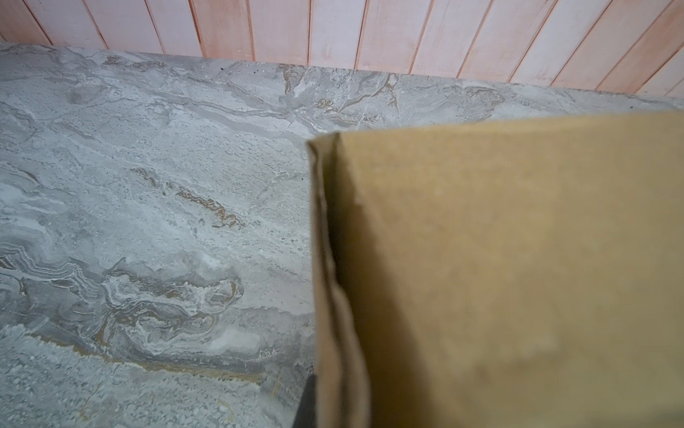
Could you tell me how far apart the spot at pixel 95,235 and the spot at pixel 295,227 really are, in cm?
16.5 cm
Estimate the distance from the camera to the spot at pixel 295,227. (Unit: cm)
24.6 cm
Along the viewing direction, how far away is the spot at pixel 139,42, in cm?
34.7 cm
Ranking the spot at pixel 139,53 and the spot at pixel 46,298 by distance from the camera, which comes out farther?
the spot at pixel 139,53
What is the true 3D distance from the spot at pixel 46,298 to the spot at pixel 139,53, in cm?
29.4 cm
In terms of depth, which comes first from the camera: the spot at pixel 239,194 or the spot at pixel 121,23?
the spot at pixel 239,194
